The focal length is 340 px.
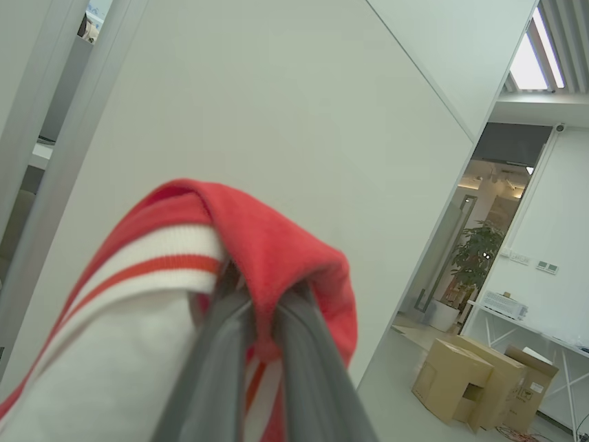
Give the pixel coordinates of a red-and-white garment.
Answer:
(267, 243)

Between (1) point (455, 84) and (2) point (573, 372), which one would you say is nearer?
(1) point (455, 84)

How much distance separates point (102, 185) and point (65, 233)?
8.5 centimetres

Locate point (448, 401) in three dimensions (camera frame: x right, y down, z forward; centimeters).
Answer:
(96.3, 112.4, 211.0)

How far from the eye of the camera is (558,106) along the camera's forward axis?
10.125 ft

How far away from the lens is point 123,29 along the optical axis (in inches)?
16.54

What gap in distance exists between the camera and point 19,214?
40.0 centimetres

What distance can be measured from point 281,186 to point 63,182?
1.172ft

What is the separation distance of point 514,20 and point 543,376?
87.67 inches

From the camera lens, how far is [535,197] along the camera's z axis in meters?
3.222

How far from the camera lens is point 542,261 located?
2960 millimetres

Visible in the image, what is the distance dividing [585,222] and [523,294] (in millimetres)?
720

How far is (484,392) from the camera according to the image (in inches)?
83.80

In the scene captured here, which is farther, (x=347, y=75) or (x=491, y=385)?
(x=491, y=385)

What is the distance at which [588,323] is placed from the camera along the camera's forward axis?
2.630m

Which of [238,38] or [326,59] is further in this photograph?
[326,59]

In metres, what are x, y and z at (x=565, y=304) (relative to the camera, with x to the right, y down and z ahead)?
(2.116, 0.657, 2.762)

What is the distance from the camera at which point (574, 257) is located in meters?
2.834
